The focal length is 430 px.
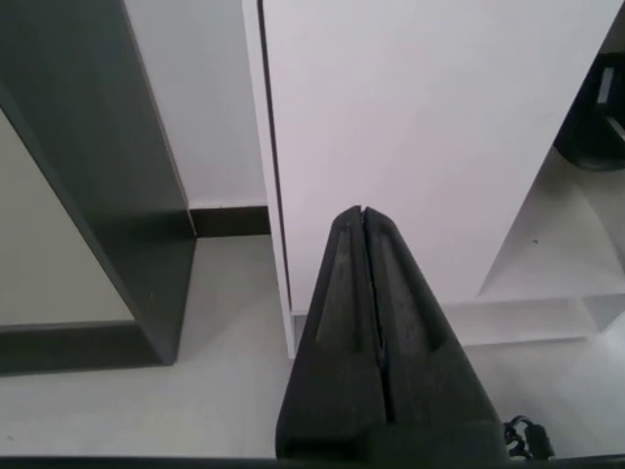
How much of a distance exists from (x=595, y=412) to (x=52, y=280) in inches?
28.12

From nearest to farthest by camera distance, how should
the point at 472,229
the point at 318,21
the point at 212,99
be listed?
the point at 318,21
the point at 472,229
the point at 212,99

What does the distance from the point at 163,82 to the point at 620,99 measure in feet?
1.847

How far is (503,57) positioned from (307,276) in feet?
0.948

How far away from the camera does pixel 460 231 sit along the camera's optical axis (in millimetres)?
442

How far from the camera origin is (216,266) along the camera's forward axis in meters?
0.751

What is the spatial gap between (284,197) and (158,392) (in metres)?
0.384

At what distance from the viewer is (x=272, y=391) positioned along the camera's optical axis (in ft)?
1.967

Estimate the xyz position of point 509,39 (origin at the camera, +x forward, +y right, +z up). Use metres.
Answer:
(0.294, 0.139, 0.137)

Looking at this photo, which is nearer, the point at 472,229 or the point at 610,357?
the point at 472,229

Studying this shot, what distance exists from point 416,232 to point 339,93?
18.2 centimetres

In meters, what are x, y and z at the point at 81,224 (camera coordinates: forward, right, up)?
(0.402, -0.214, 0.009)

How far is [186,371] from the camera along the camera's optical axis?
62.2 centimetres

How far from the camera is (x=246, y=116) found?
0.630 m

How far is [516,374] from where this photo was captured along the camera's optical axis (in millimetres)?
614

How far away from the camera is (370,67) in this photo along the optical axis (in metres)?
0.304

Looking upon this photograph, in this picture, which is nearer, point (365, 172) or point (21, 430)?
point (365, 172)

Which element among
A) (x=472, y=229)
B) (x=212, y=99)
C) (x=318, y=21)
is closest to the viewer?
(x=318, y=21)

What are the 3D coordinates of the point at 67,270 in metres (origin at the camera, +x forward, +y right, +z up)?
(0.446, -0.253, -0.037)

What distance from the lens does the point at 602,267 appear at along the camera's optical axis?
0.558 meters

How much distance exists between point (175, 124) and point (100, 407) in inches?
16.23

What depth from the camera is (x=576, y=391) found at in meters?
0.595

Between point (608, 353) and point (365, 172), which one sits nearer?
point (365, 172)
